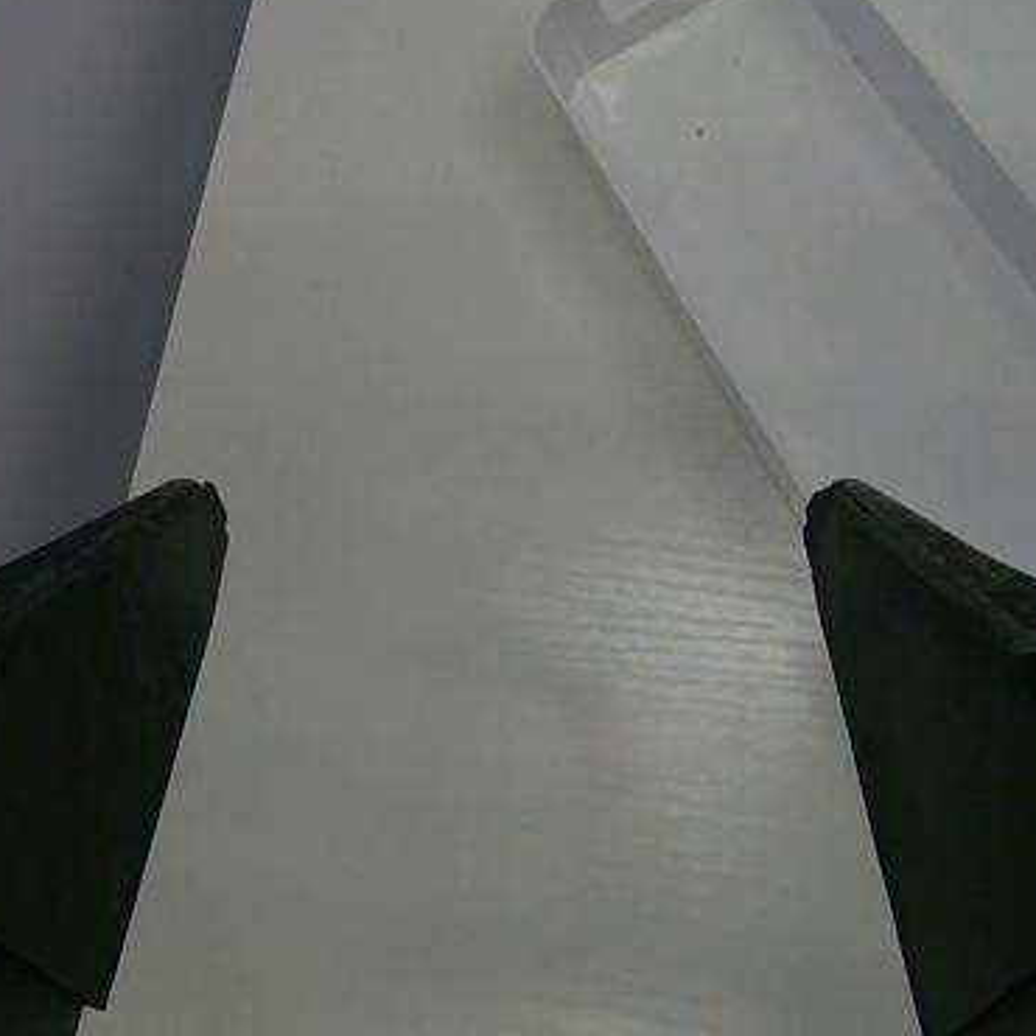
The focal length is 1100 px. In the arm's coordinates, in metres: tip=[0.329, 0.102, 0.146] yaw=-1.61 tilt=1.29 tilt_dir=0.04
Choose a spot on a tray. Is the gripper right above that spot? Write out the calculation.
Tray: at (1020, 141)
Where the gripper would land: (655, 640)
Gap right in the image ≈ 0.100 m
Gap up in the image ≈ 0.121 m
Image right, in the arm's axes = (cos(yaw), sin(yaw)) = (cos(-1.61), sin(-1.61)) = (-0.039, -0.999)
Image up, in the arm's axes = (-sin(yaw), cos(yaw)) = (0.999, -0.039)
Move = gap right × image right + gap up × image up = 0.100 × (-0.039, -0.999) + 0.121 × (0.999, -0.039) = (0.117, -0.105) m
Goal = tip + move = (0.329, 0.102) + (0.117, -0.105) = (0.446, -0.003) m
Distance to move = √(0.117² + (-0.105)²) = 0.157 m
Lined up (within 0.02 m)? 0.157 ≥ 0.02, so no
